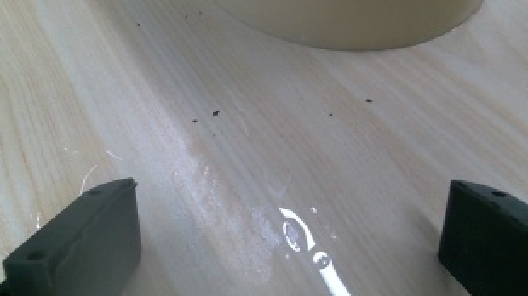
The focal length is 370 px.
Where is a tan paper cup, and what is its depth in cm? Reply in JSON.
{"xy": [327, 11], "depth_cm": 12.4}
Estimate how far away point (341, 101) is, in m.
0.126
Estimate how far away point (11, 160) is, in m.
0.116
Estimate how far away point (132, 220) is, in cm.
8.4
